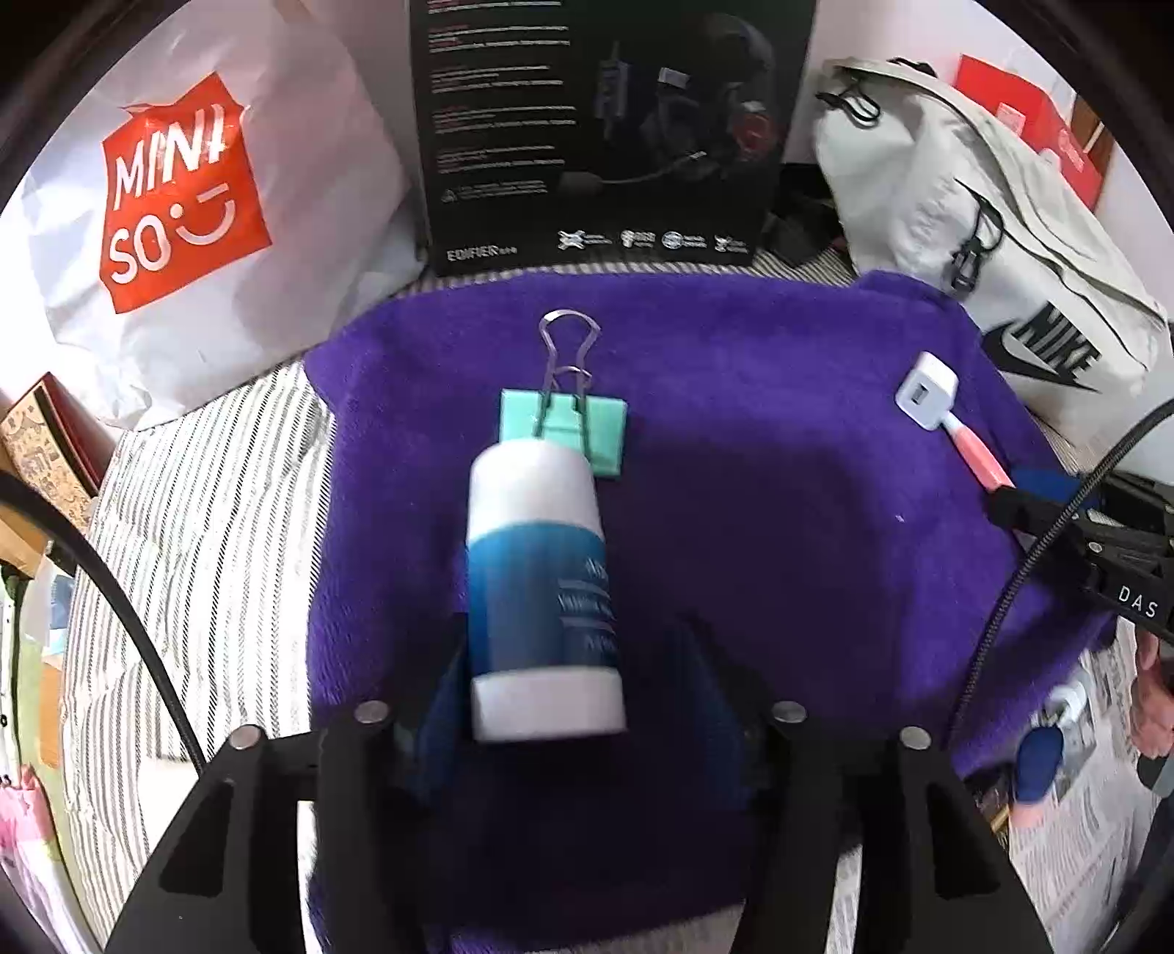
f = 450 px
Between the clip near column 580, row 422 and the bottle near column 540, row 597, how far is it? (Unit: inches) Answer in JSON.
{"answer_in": 2.7}
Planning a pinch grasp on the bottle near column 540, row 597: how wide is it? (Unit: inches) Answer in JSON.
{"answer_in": 1.3}
